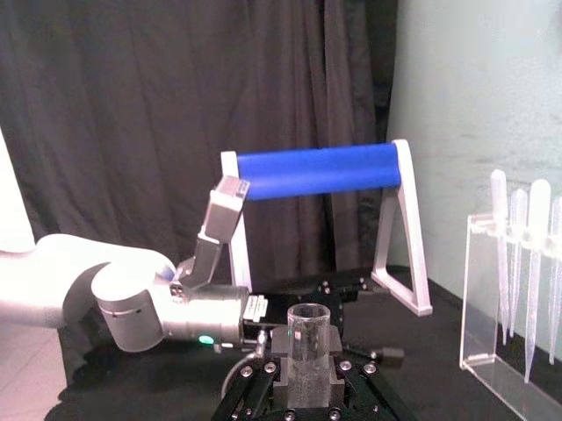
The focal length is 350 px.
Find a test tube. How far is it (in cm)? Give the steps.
Location: (314, 379)
Opposite edges: (288, 355), (328, 355)
Apparent span = 328 - 288 = 40 px
Physical span ~ 1.7 cm
Depth = focal length * physical span / apparent span = 350 * 1.7 / 40 = 14.9 cm
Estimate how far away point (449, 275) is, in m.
1.067
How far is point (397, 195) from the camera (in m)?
0.579
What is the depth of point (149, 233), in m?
1.211
